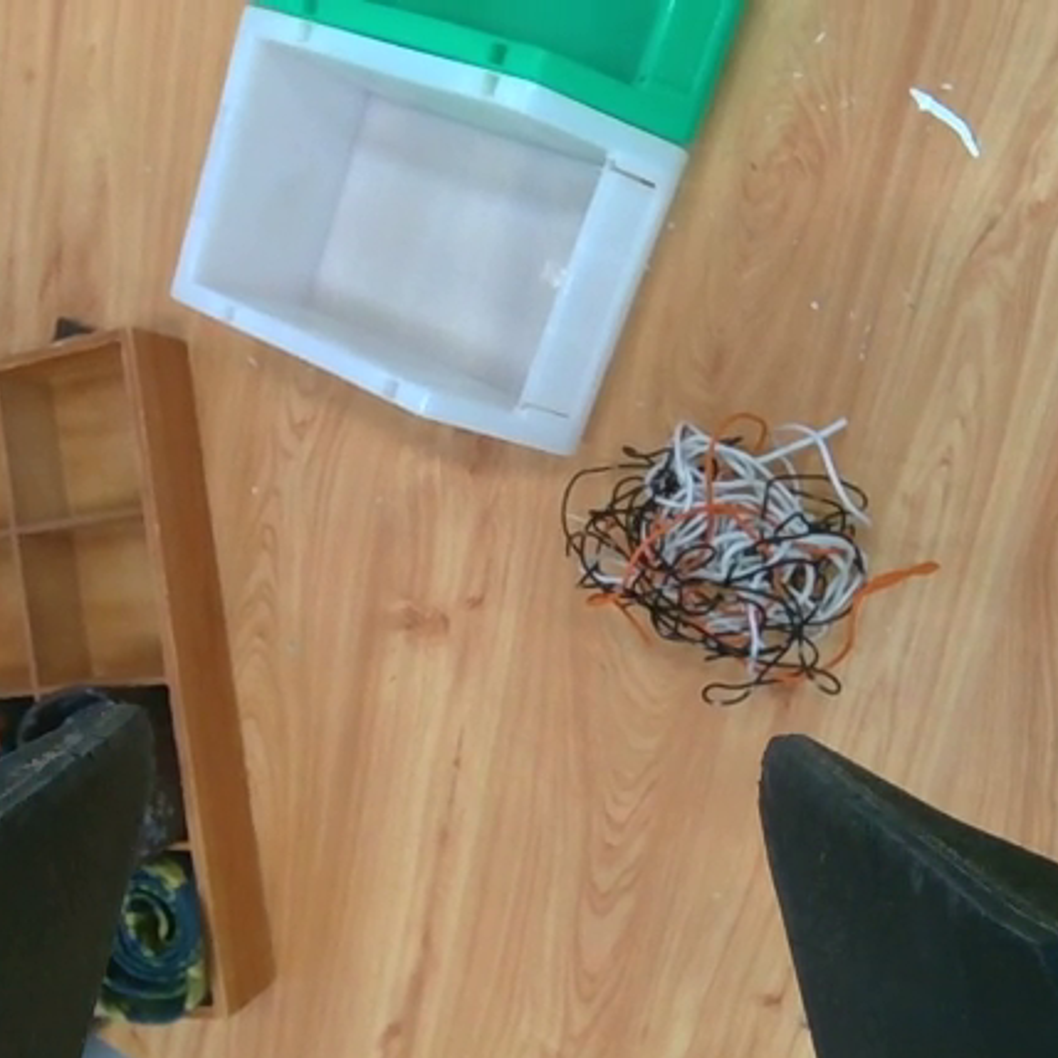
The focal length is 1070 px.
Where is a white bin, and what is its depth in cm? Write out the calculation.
Pixel: (426, 216)
Edges: (210, 147), (628, 308)
Size in pixels = sqrt((628 - 210)^2 + (308 - 147)^2) = 448 px
True size ≈ 18.5 cm
Distance = focal length * true size / size in pixels = 1070 * 18.5 / 448 = 44.2 cm
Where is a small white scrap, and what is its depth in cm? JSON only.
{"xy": [935, 110], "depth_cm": 36.8}
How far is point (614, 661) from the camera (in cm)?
45.4
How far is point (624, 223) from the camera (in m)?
0.392
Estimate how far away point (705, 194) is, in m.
0.413
